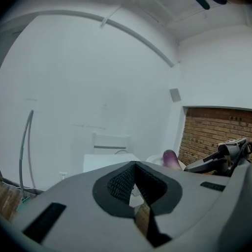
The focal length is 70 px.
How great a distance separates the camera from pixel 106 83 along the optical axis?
2.005ft

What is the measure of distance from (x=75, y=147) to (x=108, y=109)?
0.439m

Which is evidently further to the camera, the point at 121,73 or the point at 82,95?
the point at 121,73

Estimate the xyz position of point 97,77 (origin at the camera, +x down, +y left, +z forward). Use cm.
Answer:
(-42.9, 25.7, 57.2)

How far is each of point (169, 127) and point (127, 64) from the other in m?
1.057

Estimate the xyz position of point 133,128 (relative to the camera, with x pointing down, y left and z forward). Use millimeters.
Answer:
(29, -81, 791)

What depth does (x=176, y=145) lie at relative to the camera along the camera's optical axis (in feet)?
3.432

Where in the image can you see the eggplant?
(170, 158)

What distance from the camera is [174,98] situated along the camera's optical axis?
1009 mm

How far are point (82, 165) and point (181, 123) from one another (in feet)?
4.635

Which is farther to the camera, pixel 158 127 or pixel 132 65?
pixel 158 127

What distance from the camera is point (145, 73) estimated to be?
76.0cm

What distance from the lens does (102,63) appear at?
56.0 centimetres

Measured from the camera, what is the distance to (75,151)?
1.891 ft

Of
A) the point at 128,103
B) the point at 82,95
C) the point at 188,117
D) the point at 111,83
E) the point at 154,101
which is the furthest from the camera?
the point at 188,117

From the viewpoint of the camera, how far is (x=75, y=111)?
0.545m

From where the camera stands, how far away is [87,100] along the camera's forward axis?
574mm

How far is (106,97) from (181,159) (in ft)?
4.672
